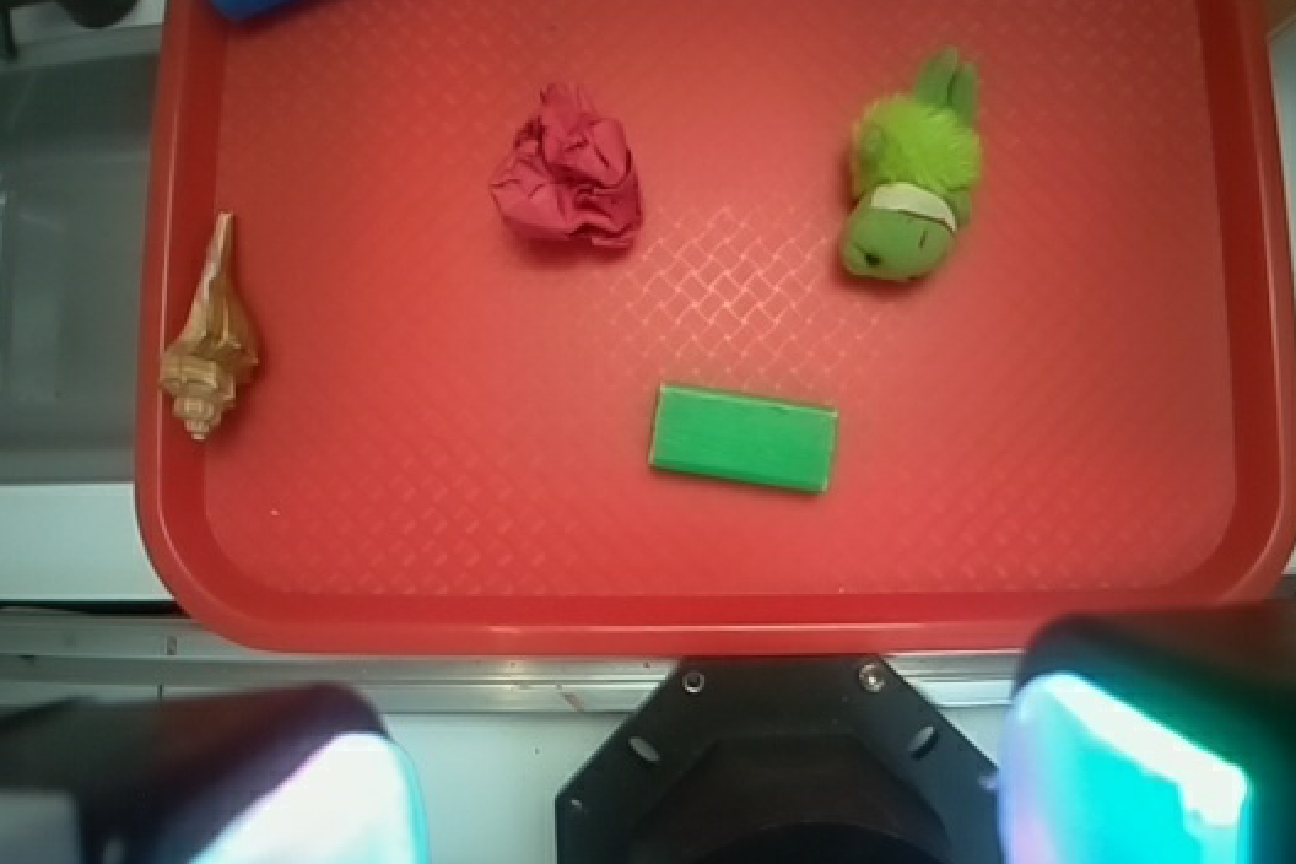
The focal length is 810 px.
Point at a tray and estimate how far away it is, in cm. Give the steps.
Location: (715, 570)
Edges: (148, 250), (1287, 250)
Size in the image = 1287 - 148 = 1139 px
Actual size ~ 39.8 cm
Depth = focal length * actual size / size in the image = 810 * 39.8 / 1139 = 28.3 cm
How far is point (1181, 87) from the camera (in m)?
0.295
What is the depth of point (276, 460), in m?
0.276
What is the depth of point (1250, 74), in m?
0.283
